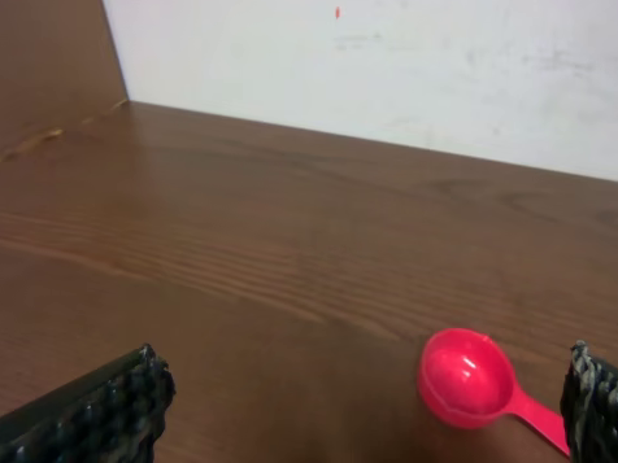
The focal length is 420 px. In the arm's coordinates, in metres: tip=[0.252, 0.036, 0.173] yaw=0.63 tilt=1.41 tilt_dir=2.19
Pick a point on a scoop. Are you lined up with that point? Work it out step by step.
Scoop: pixel (466, 383)
Spot straight below the gripper: below the image
Error right in the image ≈ 0.082 m
Error up in the image ≈ 0.125 m
Image right, in the arm's axes = (cos(yaw), sin(yaw)) = (cos(0.63), sin(0.63)) = (0.808, 0.589)
Image up, in the arm's axes = (-sin(yaw), cos(yaw)) = (-0.589, 0.808)
Move = error right × image right + error up × image up = 0.082 × (0.808, 0.589) + 0.125 × (-0.589, 0.808) = (-0.007, 0.149) m
Target = tip + move = (0.252, 0.036) + (-0.007, 0.149) = (0.245, 0.185) m
Length of the move = √((-0.007)² + 0.149²) = 0.149 m
Lined up (within 0.02 m)? 0.149 ≥ 0.02, so no
